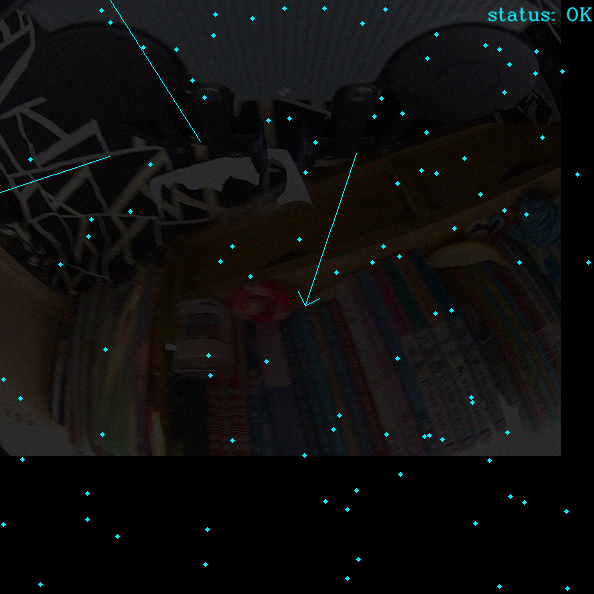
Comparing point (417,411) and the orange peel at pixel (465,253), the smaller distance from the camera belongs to point (417,411).
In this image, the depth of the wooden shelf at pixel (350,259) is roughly 0.192 m.
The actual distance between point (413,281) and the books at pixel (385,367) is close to 0.066 m.
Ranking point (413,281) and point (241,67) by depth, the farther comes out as point (413,281).
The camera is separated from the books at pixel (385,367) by 0.159 m.
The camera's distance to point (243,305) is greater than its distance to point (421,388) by 0.082 m.
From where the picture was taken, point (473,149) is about 0.186 m away.
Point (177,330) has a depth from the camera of 0.207 m.
